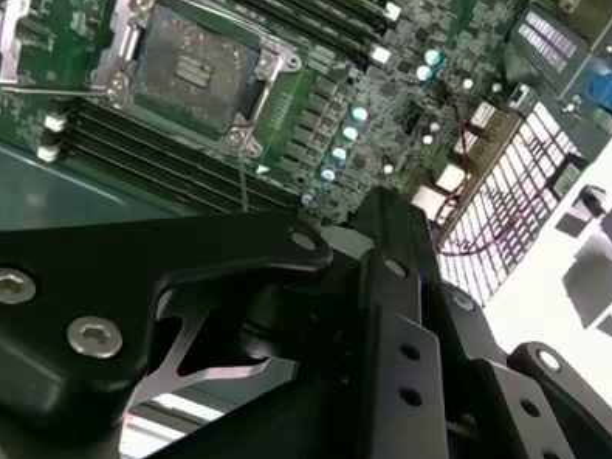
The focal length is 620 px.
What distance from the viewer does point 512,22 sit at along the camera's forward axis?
32.0cm

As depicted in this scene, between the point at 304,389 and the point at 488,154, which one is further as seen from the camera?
the point at 488,154

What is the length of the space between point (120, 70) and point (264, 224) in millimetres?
266

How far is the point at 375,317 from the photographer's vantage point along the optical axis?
9.6 centimetres

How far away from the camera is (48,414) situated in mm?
69

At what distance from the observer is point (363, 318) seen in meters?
0.10

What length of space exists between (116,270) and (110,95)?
11.45 inches

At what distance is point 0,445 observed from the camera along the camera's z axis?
0.07 metres

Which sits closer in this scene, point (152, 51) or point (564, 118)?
point (564, 118)

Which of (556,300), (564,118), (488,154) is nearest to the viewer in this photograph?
(564,118)

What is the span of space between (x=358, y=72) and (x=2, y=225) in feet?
0.67

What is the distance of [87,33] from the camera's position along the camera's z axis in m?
0.34

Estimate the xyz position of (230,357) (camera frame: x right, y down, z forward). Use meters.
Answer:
(-0.013, 0.022, 0.108)

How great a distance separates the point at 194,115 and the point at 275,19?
71 mm

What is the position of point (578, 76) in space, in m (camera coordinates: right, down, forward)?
(0.101, -0.056, 0.224)

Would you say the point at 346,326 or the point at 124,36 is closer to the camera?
the point at 346,326

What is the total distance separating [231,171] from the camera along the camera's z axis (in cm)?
37.4

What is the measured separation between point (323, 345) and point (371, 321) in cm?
1.8

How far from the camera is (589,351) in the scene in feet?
1.44

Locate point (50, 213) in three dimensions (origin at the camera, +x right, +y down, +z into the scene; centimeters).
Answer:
(-14.0, -0.9, 34.7)

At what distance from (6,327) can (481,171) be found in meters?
0.29

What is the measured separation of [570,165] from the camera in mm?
214

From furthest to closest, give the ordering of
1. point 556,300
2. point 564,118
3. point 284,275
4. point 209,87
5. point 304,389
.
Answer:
point 556,300 → point 209,87 → point 564,118 → point 284,275 → point 304,389
